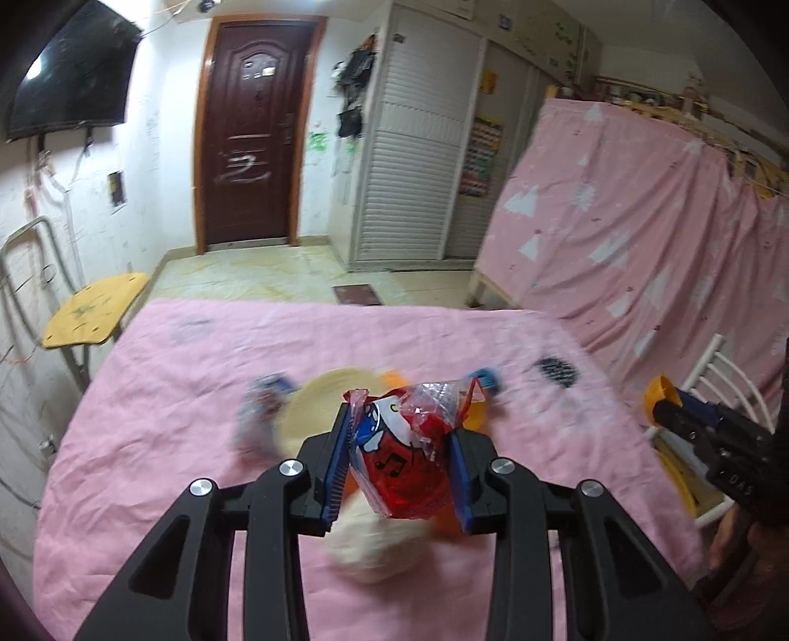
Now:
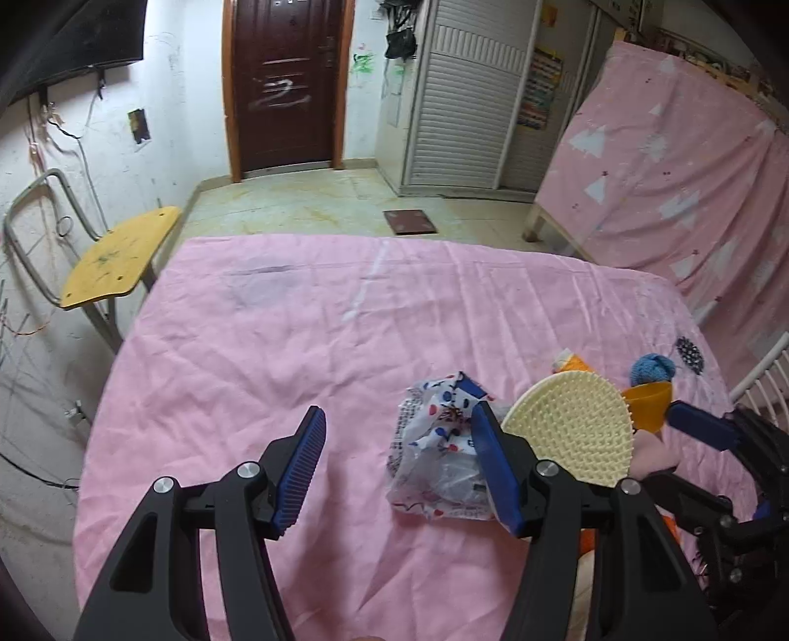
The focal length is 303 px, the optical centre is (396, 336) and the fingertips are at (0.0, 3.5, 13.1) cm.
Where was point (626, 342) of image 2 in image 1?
[463, 364]
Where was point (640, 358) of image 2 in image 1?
[467, 372]
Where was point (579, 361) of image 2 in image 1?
[394, 374]
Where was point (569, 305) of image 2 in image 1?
[411, 340]
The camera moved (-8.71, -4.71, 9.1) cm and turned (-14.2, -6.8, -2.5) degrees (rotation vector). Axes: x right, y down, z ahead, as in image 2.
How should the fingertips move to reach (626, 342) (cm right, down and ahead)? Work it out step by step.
In image 1: (463, 364)
Lens distortion: too large to triangulate
Estimated depth ≈ 20.1 cm
Right of the camera ≈ 19.3 cm
Down from the camera ≈ 0.5 cm
From the fingertips = (right, down, depth) - fingertips = (19.3, 0.5, 20.1) - (0.0, 3.5, 13.1) = (19.3, -3.0, 7.0) cm
If I closed now, would that point be between the fingertips? no
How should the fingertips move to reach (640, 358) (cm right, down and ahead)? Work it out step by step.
In image 1: (467, 372)
Lens distortion: too large to triangulate
Estimated depth ≈ 17.5 cm
Right of the camera ≈ 18.6 cm
Down from the camera ≈ 1.7 cm
From the fingertips = (right, down, depth) - fingertips = (18.6, 1.7, 17.5) - (0.0, 3.5, 13.1) = (18.6, -1.8, 4.4) cm
If I closed now, would that point be between the fingertips? no
